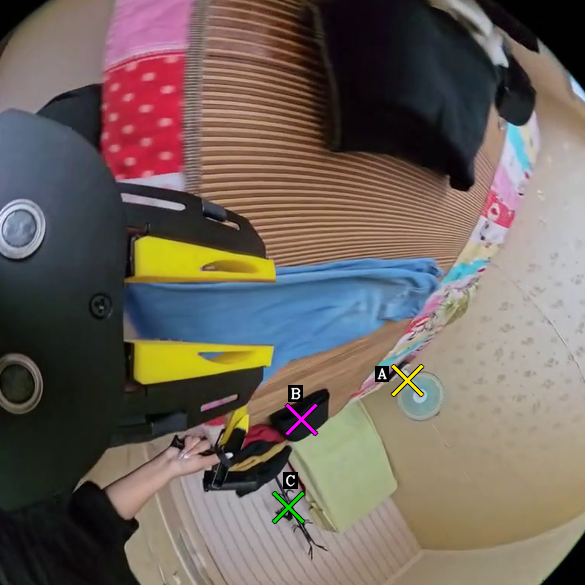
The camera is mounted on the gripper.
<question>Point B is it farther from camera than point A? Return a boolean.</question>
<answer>false</answer>
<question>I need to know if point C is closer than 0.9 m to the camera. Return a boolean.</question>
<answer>false</answer>
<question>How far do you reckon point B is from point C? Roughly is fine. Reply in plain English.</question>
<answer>approx 2.0 m</answer>
